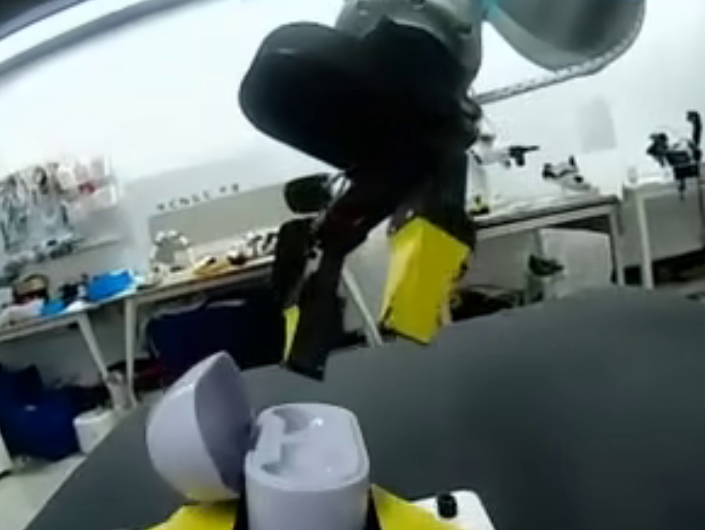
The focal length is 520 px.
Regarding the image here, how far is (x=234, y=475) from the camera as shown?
0.095 meters

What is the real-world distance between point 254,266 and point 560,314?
2.041 metres

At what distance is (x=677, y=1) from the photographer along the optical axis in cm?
292.7

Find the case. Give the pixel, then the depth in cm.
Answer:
(307,509), 8.7 cm

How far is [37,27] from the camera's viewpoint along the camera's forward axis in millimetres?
2399

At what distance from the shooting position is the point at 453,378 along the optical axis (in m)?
0.476

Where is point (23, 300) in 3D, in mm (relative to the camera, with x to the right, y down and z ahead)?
(-2129, 202, 2835)

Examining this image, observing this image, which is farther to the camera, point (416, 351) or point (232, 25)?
point (232, 25)

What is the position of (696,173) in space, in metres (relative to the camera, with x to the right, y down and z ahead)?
(2.016, -0.560, 2.483)

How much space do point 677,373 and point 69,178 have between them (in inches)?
132.02

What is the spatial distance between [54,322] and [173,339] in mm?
690

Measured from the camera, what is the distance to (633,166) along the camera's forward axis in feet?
9.667

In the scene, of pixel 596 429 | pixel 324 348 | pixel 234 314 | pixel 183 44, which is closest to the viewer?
pixel 324 348

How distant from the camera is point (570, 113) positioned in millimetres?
2925

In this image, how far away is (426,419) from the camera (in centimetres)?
40.0

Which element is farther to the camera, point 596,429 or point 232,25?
point 232,25

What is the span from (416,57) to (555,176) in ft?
7.799

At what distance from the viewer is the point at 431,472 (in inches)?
12.51
